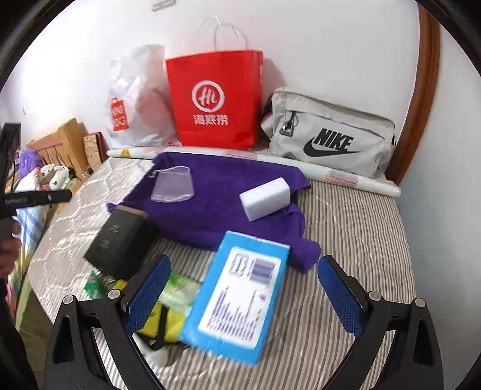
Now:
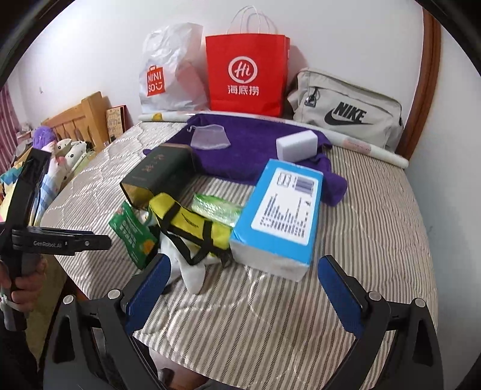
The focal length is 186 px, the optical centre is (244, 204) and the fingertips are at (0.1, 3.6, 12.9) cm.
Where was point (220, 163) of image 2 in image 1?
[180, 224]
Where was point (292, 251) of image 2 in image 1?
[238, 354]
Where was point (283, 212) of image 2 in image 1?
[233, 311]
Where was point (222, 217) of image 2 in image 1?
[175, 305]
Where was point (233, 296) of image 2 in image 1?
[195, 370]
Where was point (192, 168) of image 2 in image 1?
[150, 234]
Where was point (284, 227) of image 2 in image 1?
[232, 330]
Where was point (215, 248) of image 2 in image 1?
[168, 343]
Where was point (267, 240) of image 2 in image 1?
[213, 344]
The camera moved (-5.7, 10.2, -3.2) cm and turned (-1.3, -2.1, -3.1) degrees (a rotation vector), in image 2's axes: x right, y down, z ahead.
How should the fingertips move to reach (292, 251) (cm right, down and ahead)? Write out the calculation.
In image 1: (238, 354)
Lens distortion: too large to triangulate
Depth ≈ 17.9 cm
Right of the camera ≈ 4.8 cm
Down from the camera ≈ 4.8 cm
From the fingertips = (right, down, depth) − fingertips = (4.8, 4.8, 17.9) − (0.1, 3.6, 12.9) = (4.7, 1.2, 5.0) cm
Between the fingers? no
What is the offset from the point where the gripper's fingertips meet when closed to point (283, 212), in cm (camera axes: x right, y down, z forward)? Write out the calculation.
In image 1: (233, 311)
Lens distortion: too large to triangulate
Depth ≈ 21.1 cm
Right of the camera = (x − centre x) × depth ÷ focal length = (283 − 244) × 21.1 ÷ 186 = 4.4 cm
Down from the camera = (y − centre y) × depth ÷ focal length = (212 − 204) × 21.1 ÷ 186 = 0.9 cm
From the fingertips = (right, down, depth) − fingertips = (4.4, 0.9, 21.1) − (0.1, 3.6, 12.9) = (4.3, -2.7, 8.2) cm
Between the fingers? no
